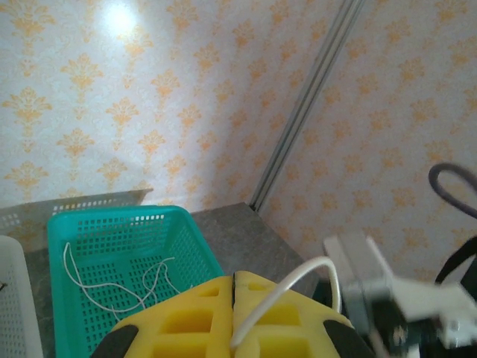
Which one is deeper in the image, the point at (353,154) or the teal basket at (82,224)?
The point at (353,154).

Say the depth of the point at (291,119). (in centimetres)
Around 83.4 cm.

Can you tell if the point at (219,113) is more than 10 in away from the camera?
Yes.

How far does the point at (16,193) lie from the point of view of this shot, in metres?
Around 0.491 m.

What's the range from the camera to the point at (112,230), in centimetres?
Around 57.3 cm.

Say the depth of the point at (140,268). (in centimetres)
Around 59.7 cm.

